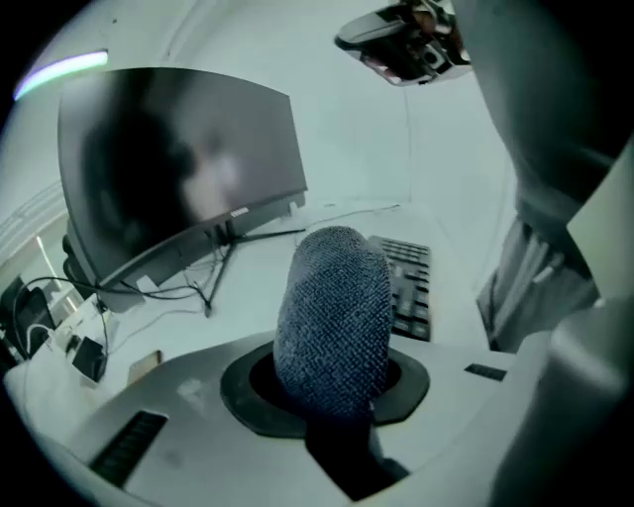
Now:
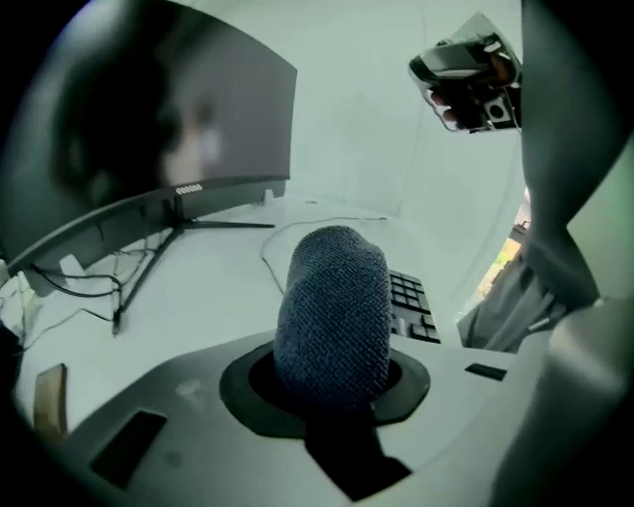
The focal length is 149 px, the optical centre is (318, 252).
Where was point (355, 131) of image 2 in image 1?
[354, 134]
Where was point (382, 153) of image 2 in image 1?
[383, 149]
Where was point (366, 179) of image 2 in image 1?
[374, 175]
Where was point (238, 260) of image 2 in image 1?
[285, 257]
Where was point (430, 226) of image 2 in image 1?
[442, 205]
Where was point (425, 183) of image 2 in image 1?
[428, 167]
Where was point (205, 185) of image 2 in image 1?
[248, 207]
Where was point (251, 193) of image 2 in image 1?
[279, 208]
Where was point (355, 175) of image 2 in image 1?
[363, 174]
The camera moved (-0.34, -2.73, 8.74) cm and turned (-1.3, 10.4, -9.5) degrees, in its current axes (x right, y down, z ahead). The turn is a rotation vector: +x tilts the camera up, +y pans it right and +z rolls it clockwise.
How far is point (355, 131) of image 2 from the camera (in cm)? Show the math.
Same point in image 1: (354, 134)
Lens distortion: too large to triangulate
Depth ≈ 55.7 cm
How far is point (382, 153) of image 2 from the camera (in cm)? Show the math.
Same point in image 1: (383, 149)
Lens distortion: too large to triangulate
Depth ≈ 56.1 cm
